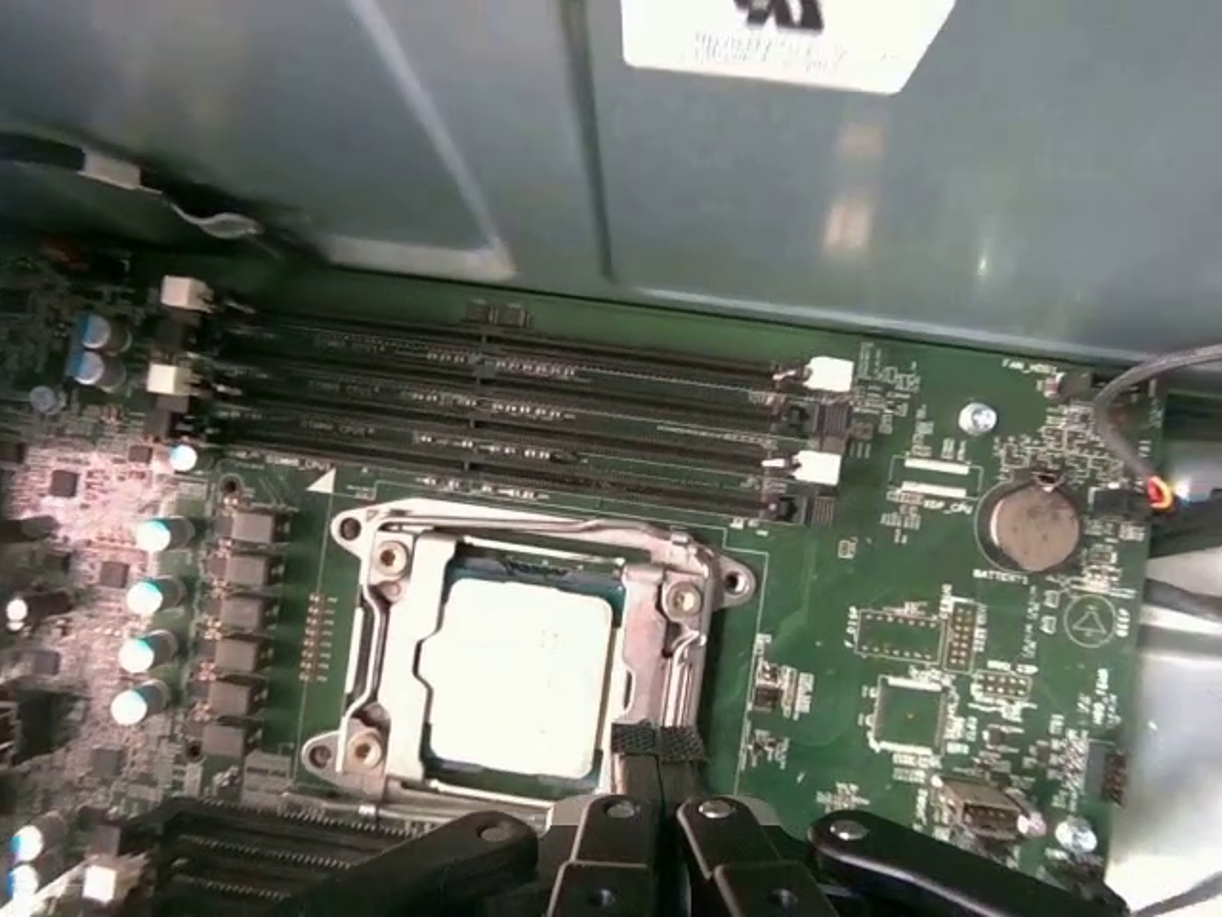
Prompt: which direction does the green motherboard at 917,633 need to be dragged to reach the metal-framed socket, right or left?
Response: left

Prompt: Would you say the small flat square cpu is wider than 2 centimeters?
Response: Yes

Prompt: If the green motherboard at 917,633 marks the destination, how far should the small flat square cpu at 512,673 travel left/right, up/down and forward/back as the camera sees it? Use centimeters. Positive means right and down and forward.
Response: (+9.7, -0.8, +0.5)

